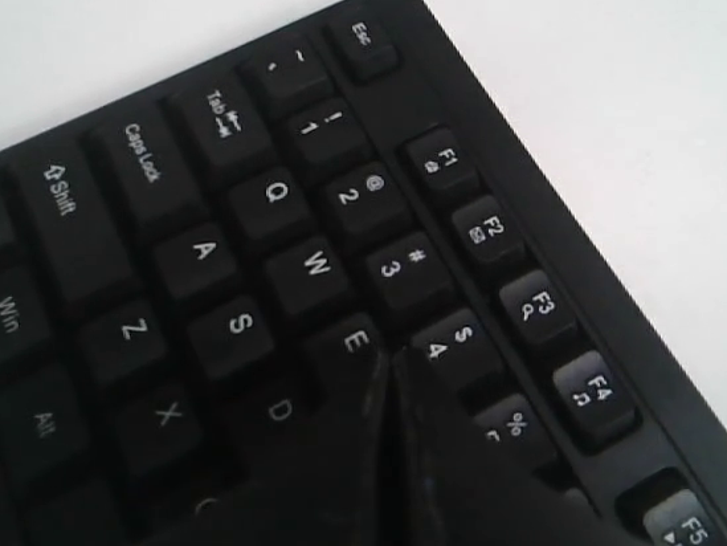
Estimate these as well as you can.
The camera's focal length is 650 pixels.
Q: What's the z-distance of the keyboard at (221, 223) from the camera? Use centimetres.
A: About 14.3 centimeters from the camera.
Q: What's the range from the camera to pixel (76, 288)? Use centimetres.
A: Looks like 13.7 centimeters.
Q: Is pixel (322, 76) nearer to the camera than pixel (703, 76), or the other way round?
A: That's pixel (322, 76).
